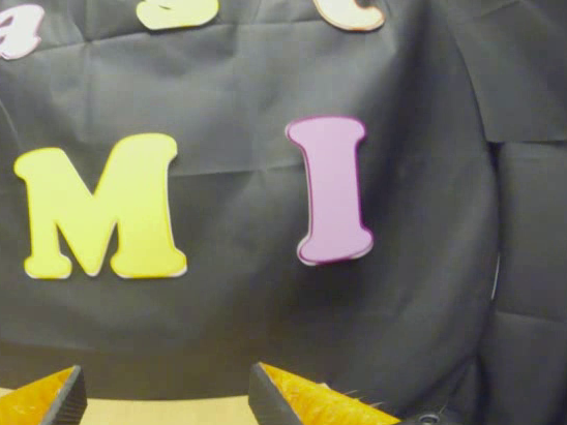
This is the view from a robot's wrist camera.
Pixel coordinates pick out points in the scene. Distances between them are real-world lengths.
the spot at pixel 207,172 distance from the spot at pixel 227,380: 47.7cm.
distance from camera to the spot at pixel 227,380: 60.1cm.
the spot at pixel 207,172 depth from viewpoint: 60.3cm.
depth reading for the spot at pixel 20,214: 51.2cm.
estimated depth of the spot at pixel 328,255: 63.0cm.
